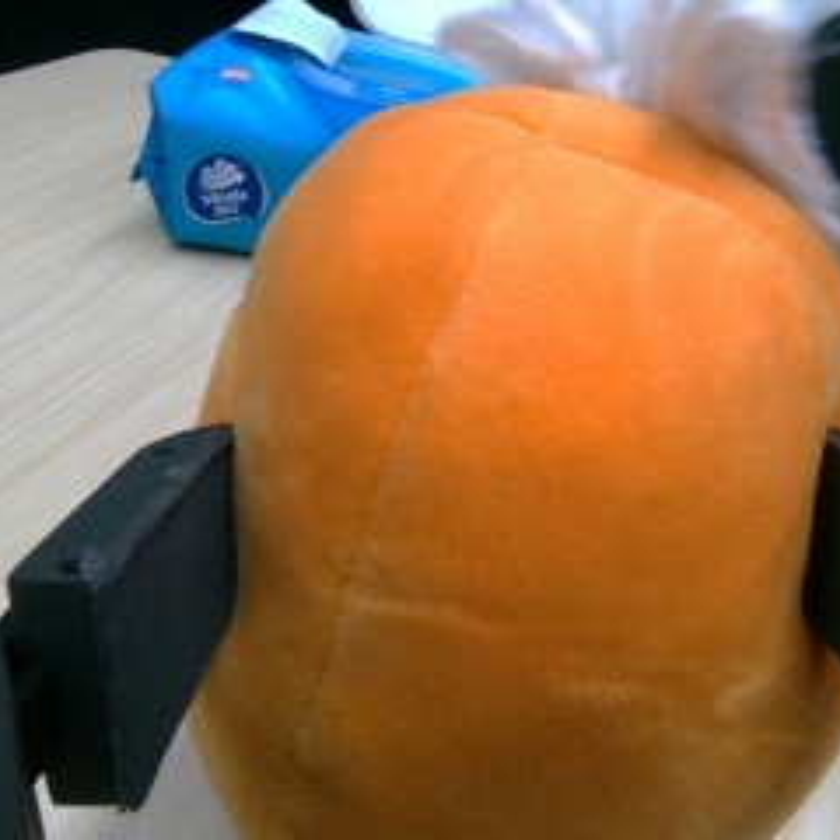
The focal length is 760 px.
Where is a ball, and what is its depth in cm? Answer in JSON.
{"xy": [530, 460], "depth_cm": 7.3}
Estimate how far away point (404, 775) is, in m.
0.07
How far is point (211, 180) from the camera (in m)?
0.30
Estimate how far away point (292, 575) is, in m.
0.08
